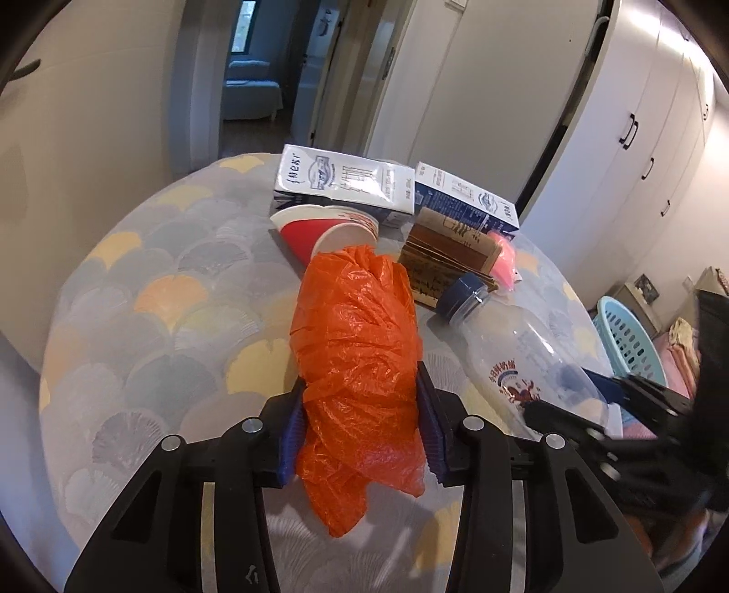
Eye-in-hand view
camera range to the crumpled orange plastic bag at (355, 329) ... 11.8cm
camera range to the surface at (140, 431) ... 10.3cm
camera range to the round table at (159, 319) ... 14.7cm
